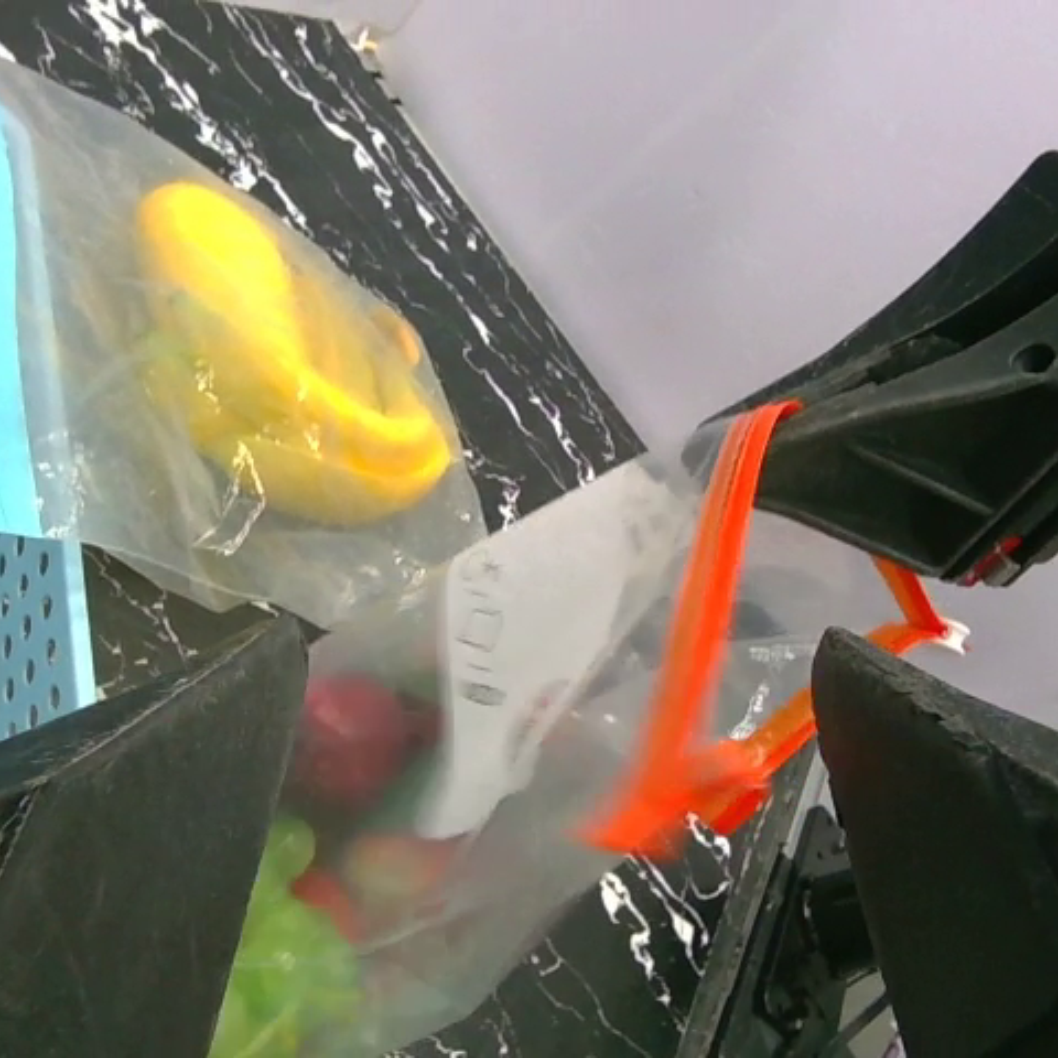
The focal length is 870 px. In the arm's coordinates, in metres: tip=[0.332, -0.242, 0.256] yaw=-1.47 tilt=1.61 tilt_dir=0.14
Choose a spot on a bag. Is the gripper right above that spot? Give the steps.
Bag: at (203, 406)
Going straight down, the gripper lands at: (25, 954)
Gap right in the image: about -0.034 m (measured parallel to the ground, though from here the point appears right of the landing spot)
Gap up in the image: about 0.189 m
Image right, in the arm's axes = (cos(yaw), sin(yaw)) = (cos(-1.47), sin(-1.47)) = (0.101, -0.995)
Image up, in the arm's axes = (-sin(yaw), cos(yaw)) = (0.995, 0.101)
Move = gap right * image right + gap up * image up = -0.034 * (0.101, -0.995) + 0.189 * (0.995, 0.101) = (0.185, 0.053) m
New position = tip + move = (0.332, -0.242) + (0.185, 0.053) = (0.517, -0.189) m
Distance to move = sqrt(0.185^2 + 0.053^2) = 0.192 m
Lined up (within 0.02 m)? 0.192 >= 0.02, so no
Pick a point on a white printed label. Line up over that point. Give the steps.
White printed label: at (536, 596)
Going straight down, the gripper lands at: (25, 954)
Gap right in the image: about 0.018 m
Gap up in the image: about 0.034 m
Image right, in the arm's axes = (cos(yaw), sin(yaw)) = (cos(-1.47), sin(-1.47)) = (0.101, -0.995)
Image up, in the arm's axes = (-sin(yaw), cos(yaw)) = (0.995, 0.101)
Move = gap right * image right + gap up * image up = 0.018 * (0.101, -0.995) + 0.034 * (0.995, 0.101) = (0.036, -0.014) m
New position = tip + move = (0.332, -0.242) + (0.036, -0.014) = (0.368, -0.256) m
Distance to move = sqrt(0.036^2 + (-0.014)^2) = 0.039 m
Lined up already (within 0.02 m)? 0.039 >= 0.02, so no
